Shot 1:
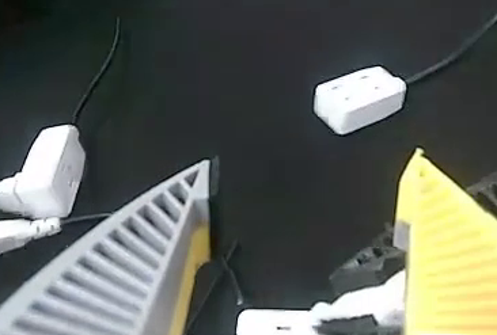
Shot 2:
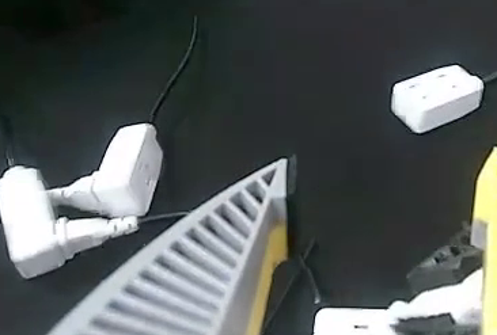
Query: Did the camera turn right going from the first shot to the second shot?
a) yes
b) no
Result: b) no
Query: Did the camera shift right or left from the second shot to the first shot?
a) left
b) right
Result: b) right
